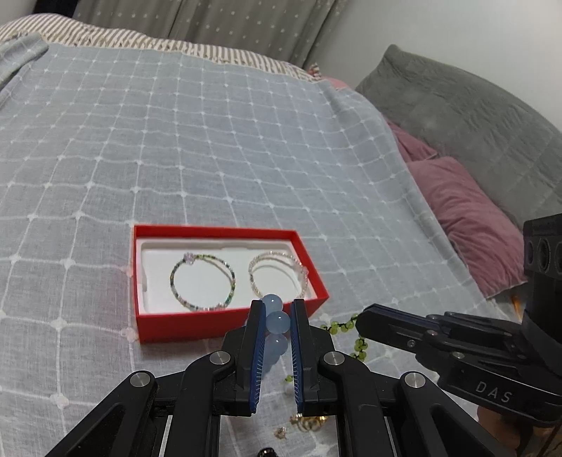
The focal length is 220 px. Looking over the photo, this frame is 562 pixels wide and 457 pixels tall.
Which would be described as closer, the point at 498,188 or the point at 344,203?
the point at 344,203

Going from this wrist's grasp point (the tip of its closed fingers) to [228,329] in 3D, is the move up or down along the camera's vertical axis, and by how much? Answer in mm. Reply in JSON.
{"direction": "down", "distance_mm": 52}

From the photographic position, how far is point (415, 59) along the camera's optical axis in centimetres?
104.9

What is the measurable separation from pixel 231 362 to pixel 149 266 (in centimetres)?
17.0

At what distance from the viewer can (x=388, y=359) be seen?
0.920 feet

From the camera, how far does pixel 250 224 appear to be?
14.52 inches

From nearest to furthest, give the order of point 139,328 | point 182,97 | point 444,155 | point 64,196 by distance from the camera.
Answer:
1. point 139,328
2. point 64,196
3. point 182,97
4. point 444,155

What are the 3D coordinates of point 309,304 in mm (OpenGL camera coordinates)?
(27, -67, -243)

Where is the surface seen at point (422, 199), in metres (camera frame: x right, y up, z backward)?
(0.377, 0.097, -0.607)

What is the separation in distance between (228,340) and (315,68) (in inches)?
42.05

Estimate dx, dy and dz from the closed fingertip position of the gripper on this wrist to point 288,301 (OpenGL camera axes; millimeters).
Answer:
(7, -30, -118)

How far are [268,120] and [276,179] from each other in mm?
273

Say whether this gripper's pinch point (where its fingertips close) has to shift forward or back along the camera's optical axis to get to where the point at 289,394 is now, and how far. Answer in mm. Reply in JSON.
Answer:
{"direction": "forward", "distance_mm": 81}

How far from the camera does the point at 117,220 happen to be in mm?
269

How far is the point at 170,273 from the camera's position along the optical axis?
0.715ft

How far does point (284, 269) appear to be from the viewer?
0.28 meters

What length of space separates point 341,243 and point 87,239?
0.38 meters

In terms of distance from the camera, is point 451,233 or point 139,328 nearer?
point 139,328

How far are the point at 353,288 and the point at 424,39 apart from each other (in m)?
1.67

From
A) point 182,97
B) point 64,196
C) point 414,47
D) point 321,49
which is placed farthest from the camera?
point 321,49

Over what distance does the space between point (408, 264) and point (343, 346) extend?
26.2 centimetres

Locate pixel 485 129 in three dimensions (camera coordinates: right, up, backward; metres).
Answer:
(0.868, 0.452, -0.751)

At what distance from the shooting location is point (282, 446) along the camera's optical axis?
16.9 centimetres

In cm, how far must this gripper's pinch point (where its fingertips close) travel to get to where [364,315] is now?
6.0

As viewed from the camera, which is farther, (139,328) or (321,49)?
(321,49)

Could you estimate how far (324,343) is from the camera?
0.293ft

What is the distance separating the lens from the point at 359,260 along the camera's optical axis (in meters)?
0.41
